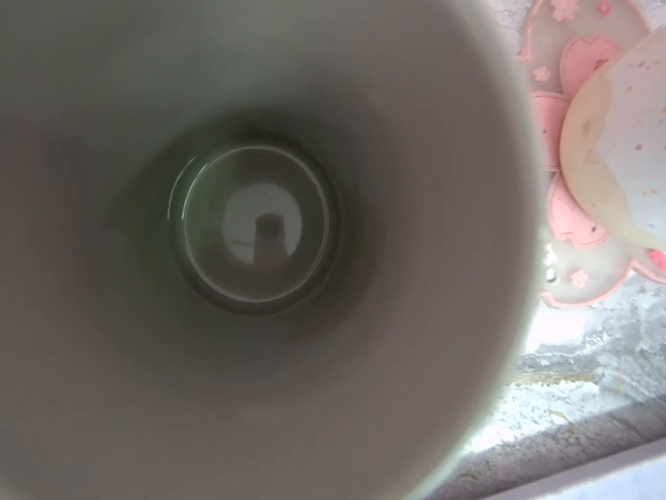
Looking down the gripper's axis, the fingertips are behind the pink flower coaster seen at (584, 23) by 125 mm.
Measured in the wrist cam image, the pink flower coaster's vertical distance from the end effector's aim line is 92 mm up.
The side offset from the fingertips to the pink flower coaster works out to 156 mm right.
